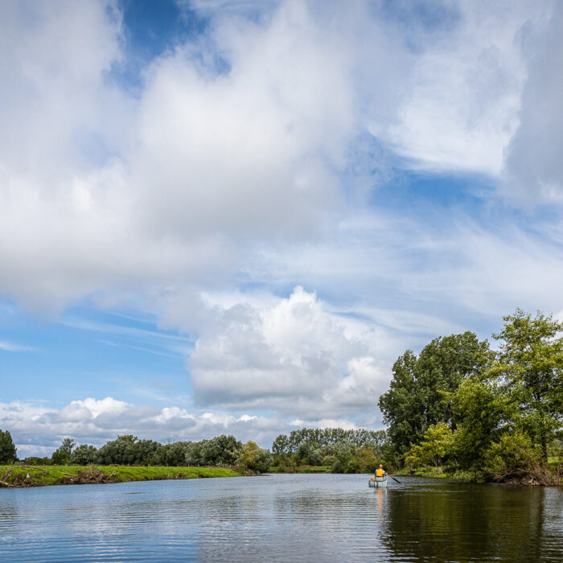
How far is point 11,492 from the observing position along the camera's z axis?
6562cm

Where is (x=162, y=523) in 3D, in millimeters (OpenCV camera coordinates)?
(-7709, 15706, 31000)

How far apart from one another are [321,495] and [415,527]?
30.8 meters

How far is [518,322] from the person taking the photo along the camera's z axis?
2554 inches

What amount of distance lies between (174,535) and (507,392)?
5151 centimetres

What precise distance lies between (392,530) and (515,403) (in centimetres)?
4224

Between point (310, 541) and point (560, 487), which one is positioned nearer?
point (310, 541)

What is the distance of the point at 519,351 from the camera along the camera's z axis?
64375 mm

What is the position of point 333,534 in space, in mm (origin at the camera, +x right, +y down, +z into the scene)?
(2647, 12909, 24344)

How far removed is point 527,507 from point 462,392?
35.0 m

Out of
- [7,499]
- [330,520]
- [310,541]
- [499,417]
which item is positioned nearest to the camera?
[310,541]

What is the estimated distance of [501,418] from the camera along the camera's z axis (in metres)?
63.3

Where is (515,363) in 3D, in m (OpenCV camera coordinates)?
(30.99, 10.90, 63.06)

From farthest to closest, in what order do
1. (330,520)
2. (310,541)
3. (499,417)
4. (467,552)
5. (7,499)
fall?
(499,417)
(7,499)
(330,520)
(310,541)
(467,552)

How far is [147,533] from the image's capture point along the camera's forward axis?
86.6 feet

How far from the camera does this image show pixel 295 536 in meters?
24.0

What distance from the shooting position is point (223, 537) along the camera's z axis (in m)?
24.2

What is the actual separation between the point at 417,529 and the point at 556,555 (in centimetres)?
829

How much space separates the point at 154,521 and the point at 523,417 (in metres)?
47.2

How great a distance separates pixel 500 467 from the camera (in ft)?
204

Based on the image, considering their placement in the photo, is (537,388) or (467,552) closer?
(467,552)

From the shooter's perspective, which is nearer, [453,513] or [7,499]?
[453,513]

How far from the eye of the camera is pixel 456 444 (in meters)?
71.8
